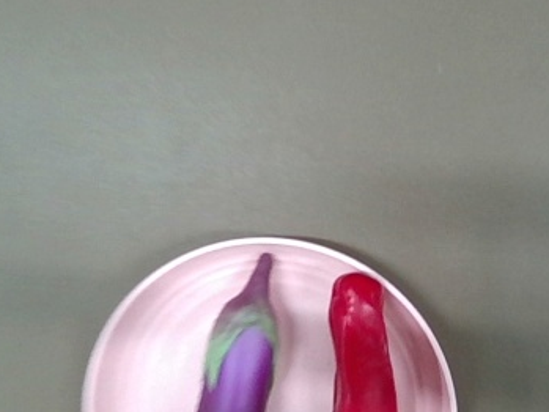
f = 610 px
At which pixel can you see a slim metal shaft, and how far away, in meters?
no slim metal shaft visible
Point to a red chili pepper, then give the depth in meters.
(367, 403), 0.291 metres
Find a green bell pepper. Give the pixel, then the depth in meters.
not in this picture
